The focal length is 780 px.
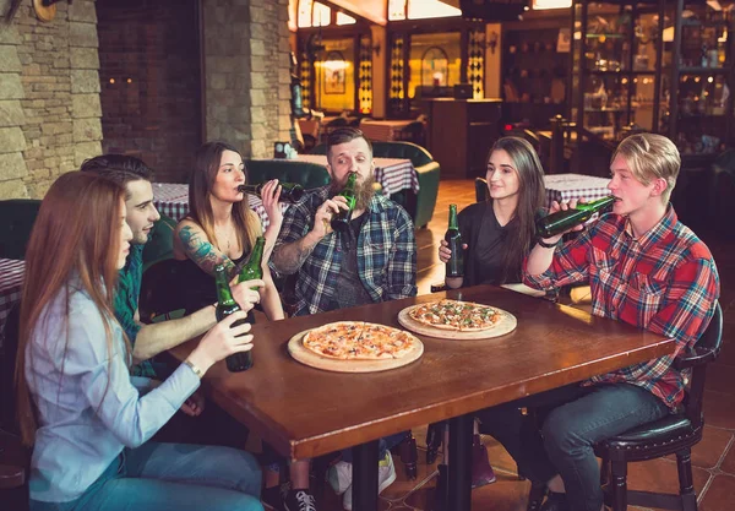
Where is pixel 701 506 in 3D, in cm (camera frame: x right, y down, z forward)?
(114, 86, 268)

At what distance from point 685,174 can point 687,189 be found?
179mm

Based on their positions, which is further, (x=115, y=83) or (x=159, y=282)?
(x=115, y=83)

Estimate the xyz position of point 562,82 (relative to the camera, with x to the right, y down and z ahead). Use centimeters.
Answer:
(330, -291, 1320)

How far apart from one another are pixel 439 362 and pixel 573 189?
3.53 m

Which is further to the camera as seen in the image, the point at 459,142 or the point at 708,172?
the point at 459,142

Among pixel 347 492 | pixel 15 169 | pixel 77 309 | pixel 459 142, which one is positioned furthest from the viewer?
pixel 459 142

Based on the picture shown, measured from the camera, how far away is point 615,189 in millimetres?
2355

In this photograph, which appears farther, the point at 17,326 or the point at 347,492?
the point at 347,492

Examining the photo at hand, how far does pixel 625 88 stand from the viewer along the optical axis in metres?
8.61

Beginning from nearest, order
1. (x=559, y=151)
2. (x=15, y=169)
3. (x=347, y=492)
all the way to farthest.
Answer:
(x=347, y=492) < (x=15, y=169) < (x=559, y=151)

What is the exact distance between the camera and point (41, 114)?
5.25 m

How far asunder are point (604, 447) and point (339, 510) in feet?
3.13

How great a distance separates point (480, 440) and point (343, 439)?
169cm

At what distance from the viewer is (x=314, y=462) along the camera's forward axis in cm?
282

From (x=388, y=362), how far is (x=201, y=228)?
4.34 feet

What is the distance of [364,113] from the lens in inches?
623

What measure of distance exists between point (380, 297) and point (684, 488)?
1.22 m

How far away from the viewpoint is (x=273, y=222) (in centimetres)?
281

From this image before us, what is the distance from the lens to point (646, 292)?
231cm

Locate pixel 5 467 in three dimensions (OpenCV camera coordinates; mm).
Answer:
(-770, 451, 1665)

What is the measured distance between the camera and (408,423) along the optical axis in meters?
1.63

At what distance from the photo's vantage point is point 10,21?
15.8 feet
